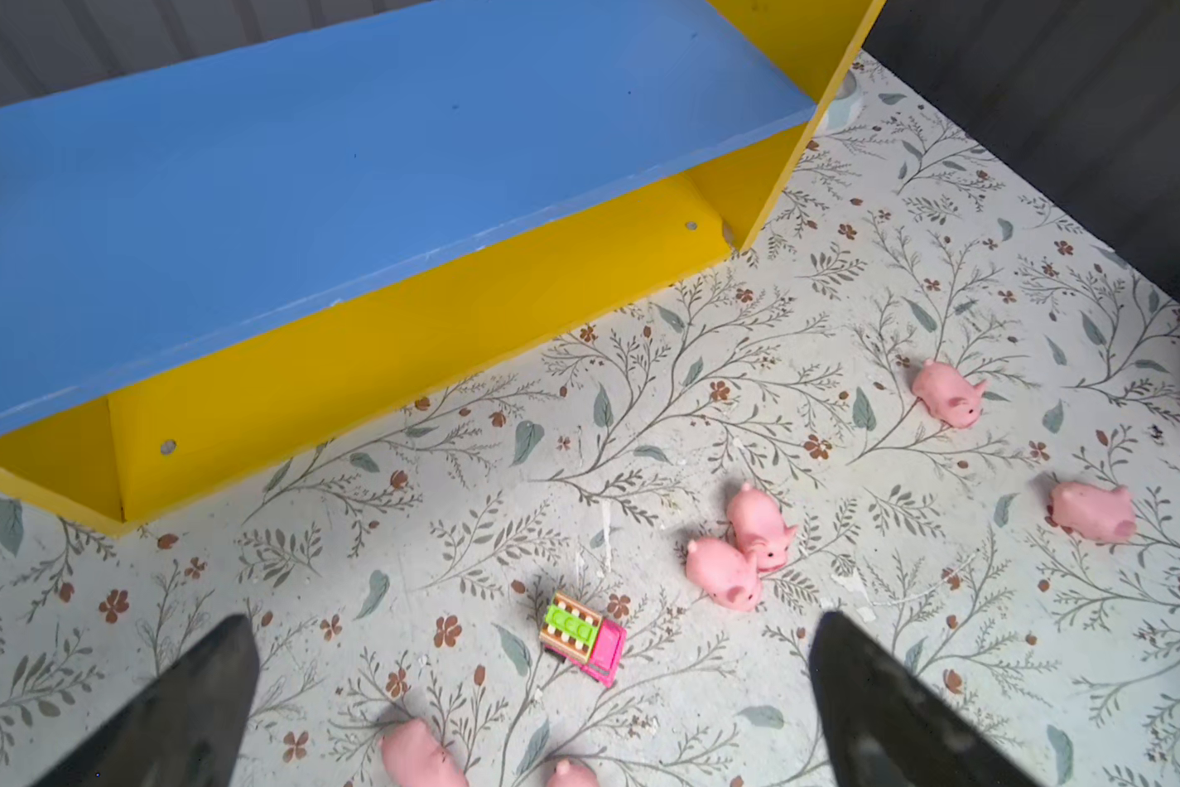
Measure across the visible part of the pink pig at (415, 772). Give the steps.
Actual size ≈ 2.9 cm
Edge pixels: (395, 781), (451, 758)
Apparent size = √((451 - 395)² + (781 - 758)²) = 61 px
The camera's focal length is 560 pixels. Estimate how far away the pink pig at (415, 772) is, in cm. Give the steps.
Distance from the camera = focal length · actual size / apparent size = 560 · 2.9 / 61 = 26.6 cm
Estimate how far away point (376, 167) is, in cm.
31.7
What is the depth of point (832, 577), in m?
0.357
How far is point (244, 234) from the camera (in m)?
0.290
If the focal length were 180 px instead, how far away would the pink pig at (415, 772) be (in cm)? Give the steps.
Distance from the camera = focal length · actual size / apparent size = 180 · 2.9 / 61 = 8.6 cm
